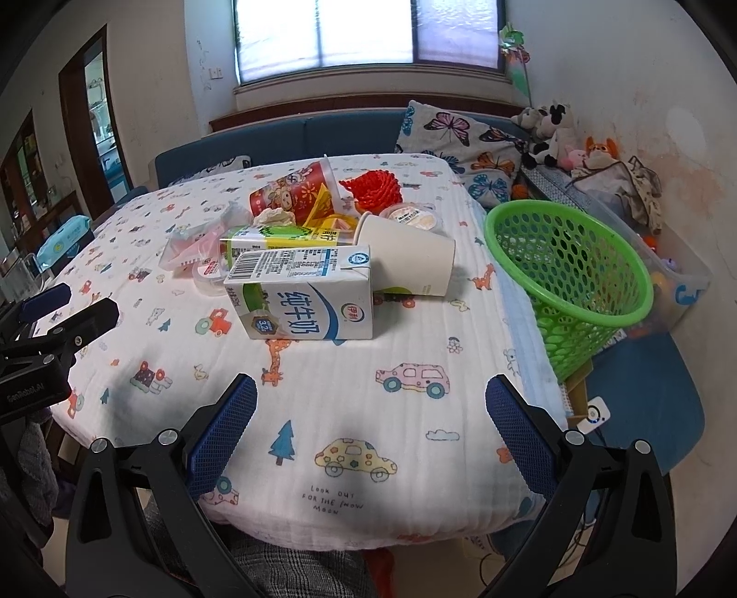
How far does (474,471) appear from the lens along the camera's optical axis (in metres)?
0.143

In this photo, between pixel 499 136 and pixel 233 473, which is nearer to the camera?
pixel 233 473

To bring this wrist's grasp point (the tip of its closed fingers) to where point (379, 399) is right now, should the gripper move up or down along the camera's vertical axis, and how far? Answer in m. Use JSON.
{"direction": "down", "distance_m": 0.035}

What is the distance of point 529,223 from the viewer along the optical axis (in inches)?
16.25

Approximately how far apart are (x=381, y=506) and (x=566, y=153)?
4.540 ft

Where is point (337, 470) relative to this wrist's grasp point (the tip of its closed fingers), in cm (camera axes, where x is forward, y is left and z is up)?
(2.1, 2.2, -7.0)

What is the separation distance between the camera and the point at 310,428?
0.172m

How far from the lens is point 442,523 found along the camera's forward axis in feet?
0.402

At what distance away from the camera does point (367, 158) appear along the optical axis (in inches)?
24.33

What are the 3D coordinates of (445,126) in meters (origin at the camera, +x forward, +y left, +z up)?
(1.080, -0.335, 0.767)

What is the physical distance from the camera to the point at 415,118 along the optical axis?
3.614 ft

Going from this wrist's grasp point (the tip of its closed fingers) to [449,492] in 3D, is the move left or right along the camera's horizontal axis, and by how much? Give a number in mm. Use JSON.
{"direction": "right", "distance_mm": 46}

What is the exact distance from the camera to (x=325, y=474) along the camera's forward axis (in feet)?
0.488

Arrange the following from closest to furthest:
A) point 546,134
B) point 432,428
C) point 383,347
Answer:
point 432,428 < point 383,347 < point 546,134

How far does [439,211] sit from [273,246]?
255mm

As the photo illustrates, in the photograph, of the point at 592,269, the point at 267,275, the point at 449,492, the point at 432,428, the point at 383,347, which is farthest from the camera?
the point at 592,269

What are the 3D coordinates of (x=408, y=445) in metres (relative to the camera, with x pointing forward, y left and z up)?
(0.162, -0.024, -0.094)

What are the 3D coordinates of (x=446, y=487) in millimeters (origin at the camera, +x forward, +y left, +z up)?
(138, -45, -115)

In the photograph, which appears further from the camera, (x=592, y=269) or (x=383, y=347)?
(x=592, y=269)

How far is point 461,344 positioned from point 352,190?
0.230 meters

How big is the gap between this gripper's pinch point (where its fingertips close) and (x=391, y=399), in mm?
69

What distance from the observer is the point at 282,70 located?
5.152ft

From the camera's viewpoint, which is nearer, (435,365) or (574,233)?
(435,365)

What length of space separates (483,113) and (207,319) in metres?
1.689

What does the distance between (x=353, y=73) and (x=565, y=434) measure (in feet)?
7.160

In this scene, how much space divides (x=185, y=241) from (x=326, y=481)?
30.7 cm

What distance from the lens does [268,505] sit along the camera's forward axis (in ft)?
0.432
